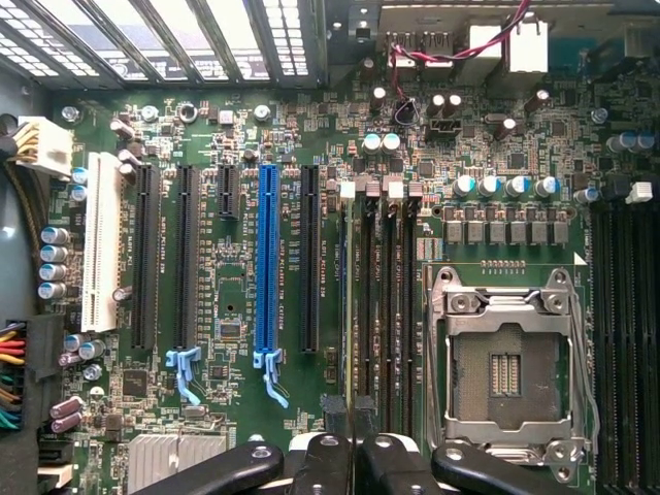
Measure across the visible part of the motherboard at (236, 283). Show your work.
True size ≈ 27.2 cm
Edge pixels: (42, 284), (591, 282)
Apparent size = √((591 - 42)² + (284 - 282)²) = 549 px
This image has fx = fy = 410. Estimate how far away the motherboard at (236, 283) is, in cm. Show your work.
Distance from the camera = focal length · true size / apparent size = 410 · 27.2 / 549 = 20.3 cm
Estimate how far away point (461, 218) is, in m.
0.203
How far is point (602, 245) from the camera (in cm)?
20.0
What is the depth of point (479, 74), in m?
0.196
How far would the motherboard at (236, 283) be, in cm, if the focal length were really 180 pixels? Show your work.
Distance from the camera = focal length · true size / apparent size = 180 · 27.2 / 549 = 8.9 cm
